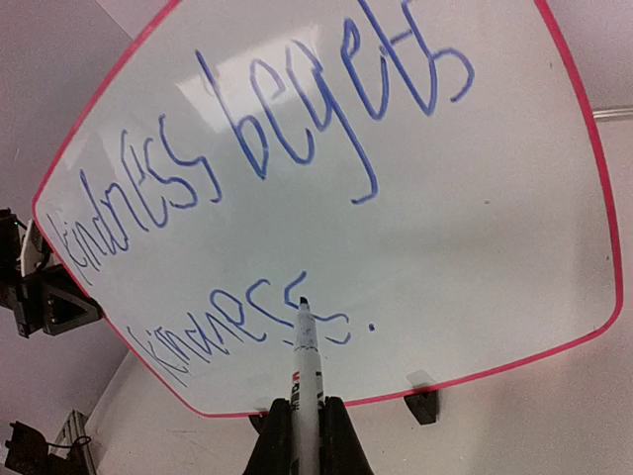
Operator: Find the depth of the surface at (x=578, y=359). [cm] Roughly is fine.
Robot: 18 cm
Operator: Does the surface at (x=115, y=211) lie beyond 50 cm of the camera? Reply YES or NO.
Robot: NO
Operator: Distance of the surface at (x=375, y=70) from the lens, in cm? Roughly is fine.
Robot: 15 cm
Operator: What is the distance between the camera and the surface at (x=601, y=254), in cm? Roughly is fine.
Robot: 15 cm
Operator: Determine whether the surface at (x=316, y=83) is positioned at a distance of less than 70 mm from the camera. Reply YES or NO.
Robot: NO
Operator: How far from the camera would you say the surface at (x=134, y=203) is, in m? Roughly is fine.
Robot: 0.23 m
